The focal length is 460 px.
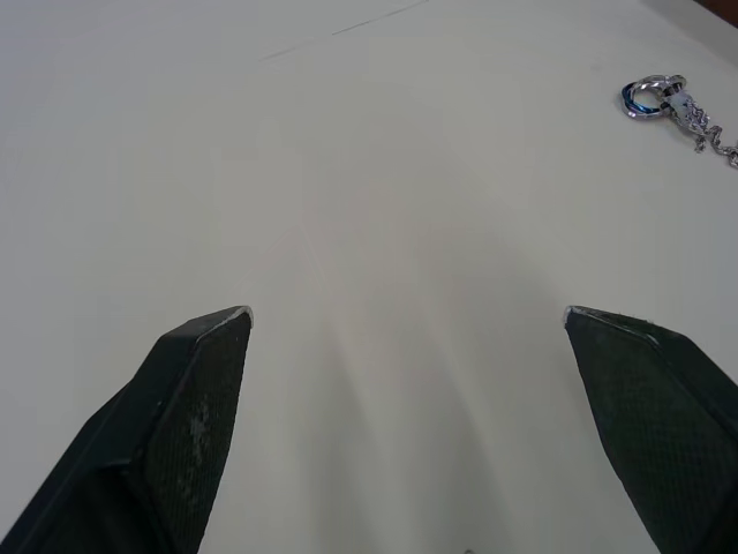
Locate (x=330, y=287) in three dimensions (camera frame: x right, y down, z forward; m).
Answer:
(-0.015, 0.005, 0.174)

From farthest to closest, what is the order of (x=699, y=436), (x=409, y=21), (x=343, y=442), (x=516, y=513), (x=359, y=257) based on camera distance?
(x=409, y=21), (x=359, y=257), (x=343, y=442), (x=516, y=513), (x=699, y=436)

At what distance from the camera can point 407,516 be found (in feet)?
0.428

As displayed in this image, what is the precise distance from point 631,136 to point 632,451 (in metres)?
0.157

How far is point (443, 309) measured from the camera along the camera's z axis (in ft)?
0.529

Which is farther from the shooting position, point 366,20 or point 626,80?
point 366,20

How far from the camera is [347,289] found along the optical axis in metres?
0.172

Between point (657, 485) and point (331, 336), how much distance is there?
0.111m

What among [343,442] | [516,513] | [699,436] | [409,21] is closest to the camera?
[699,436]

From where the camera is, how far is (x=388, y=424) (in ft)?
0.475

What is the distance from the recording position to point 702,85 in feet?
0.639

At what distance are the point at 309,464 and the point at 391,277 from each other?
0.071 meters

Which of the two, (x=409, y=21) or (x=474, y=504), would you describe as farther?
(x=409, y=21)

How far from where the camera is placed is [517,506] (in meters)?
0.123

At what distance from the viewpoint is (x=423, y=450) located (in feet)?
0.455

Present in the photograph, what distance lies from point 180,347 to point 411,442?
0.091m

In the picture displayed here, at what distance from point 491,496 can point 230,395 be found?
0.276 ft

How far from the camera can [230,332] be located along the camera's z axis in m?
0.085

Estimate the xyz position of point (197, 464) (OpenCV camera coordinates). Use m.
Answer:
(-0.026, 0.028, 0.068)

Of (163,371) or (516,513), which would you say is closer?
(163,371)

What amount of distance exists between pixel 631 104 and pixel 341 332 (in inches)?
6.14

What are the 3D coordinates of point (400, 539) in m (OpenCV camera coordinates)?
(0.009, 0.075, 0.128)

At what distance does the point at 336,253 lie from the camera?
0.181m
